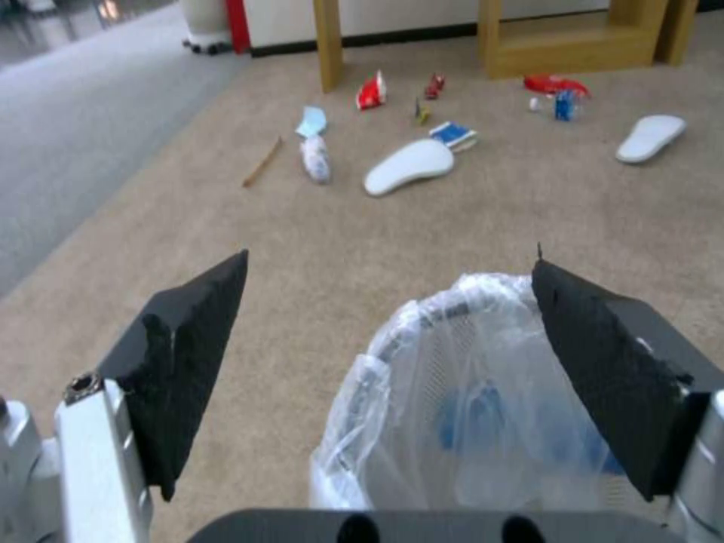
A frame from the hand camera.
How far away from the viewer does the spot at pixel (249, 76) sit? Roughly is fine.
The spot at pixel (249, 76) sits about 181 cm away.
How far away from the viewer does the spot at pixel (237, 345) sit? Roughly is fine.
The spot at pixel (237, 345) sits about 64 cm away.
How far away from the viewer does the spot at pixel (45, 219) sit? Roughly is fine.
The spot at pixel (45, 219) sits about 104 cm away.
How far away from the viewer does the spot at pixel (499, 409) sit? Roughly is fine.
The spot at pixel (499, 409) sits about 30 cm away.
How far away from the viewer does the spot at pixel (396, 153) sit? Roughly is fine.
The spot at pixel (396, 153) sits about 96 cm away.
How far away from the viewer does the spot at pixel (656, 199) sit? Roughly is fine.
The spot at pixel (656, 199) sits about 78 cm away.
